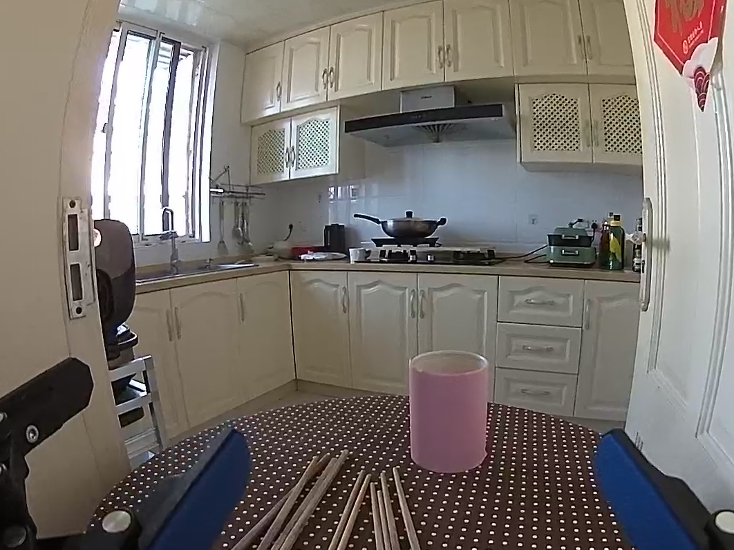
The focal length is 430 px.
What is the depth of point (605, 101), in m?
1.722
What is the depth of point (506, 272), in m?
1.818
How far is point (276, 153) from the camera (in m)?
2.466
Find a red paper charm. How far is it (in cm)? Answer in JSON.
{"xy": [697, 7], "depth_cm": 37.8}
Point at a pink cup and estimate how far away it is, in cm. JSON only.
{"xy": [448, 382], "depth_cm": 36.7}
